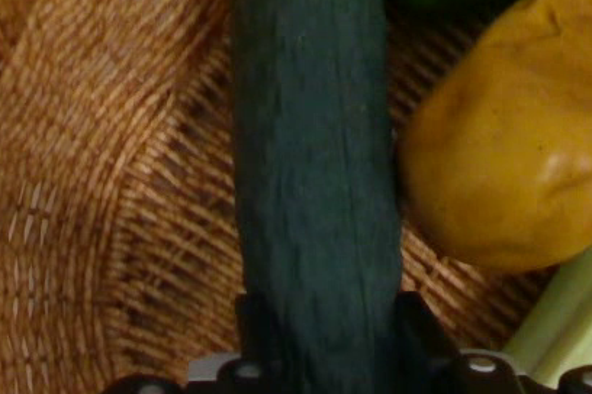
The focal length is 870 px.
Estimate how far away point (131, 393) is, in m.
0.15
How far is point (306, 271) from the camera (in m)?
0.19
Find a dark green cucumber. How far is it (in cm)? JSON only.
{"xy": [312, 174], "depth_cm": 19.8}
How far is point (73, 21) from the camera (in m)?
0.23
